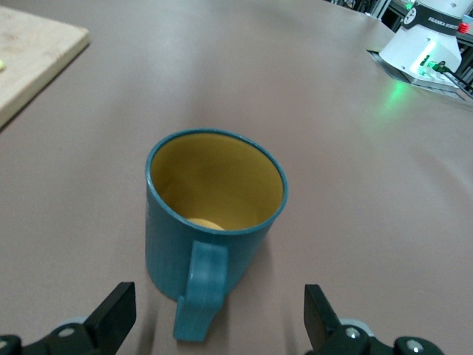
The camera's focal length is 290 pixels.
Question: how to center the jaws on the cup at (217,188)? left or right, up or down, how much
Answer: Left by 6 millimetres; up by 52 millimetres

Question: Robot, how far are your fingertips from the cutting board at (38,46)?
Answer: 374 millimetres

Question: How far must the jaws travel forward to reach the level of the cup?
Answer: 58 millimetres

